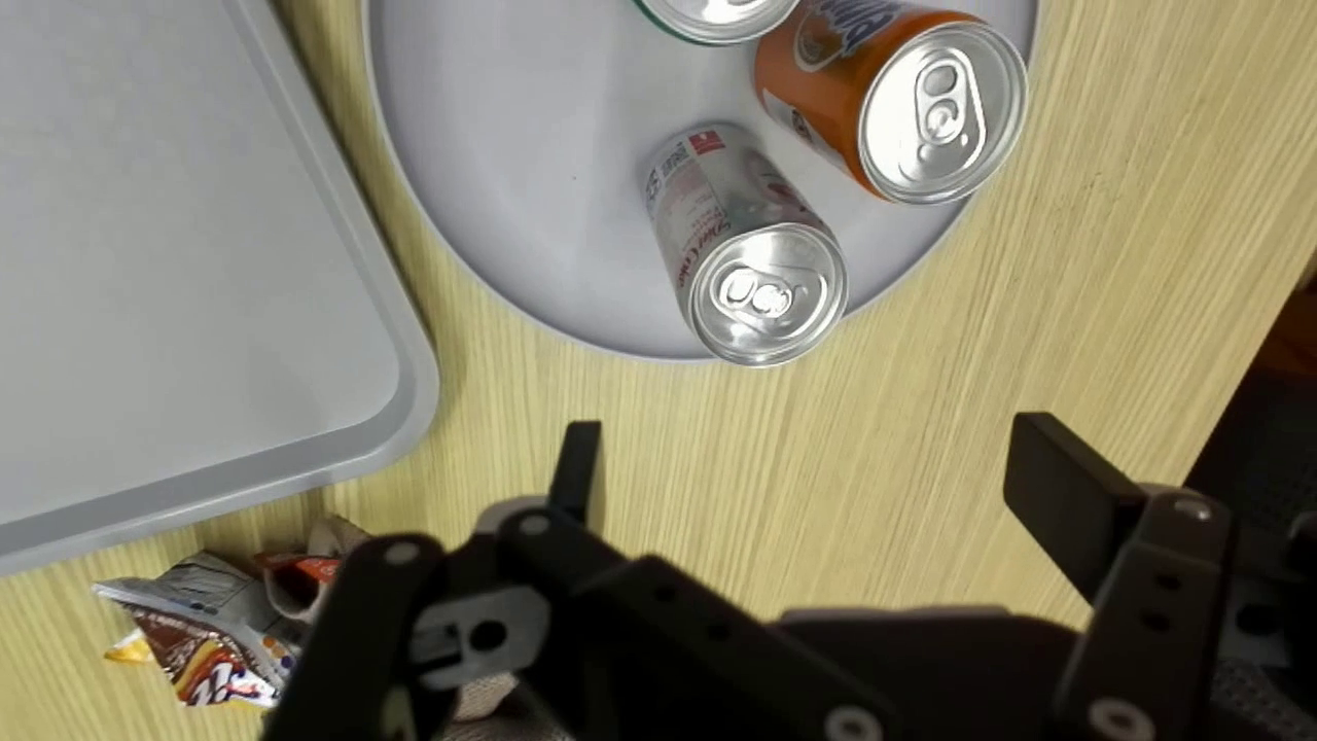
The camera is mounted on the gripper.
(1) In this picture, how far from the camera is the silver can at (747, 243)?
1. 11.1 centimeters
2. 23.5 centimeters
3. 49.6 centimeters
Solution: 2.
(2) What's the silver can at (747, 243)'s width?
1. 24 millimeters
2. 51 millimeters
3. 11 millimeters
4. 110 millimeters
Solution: 2.
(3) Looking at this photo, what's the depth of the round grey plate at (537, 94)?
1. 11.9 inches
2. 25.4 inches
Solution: 1.
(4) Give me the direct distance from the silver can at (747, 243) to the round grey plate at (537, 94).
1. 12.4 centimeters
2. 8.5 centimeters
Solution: 1.
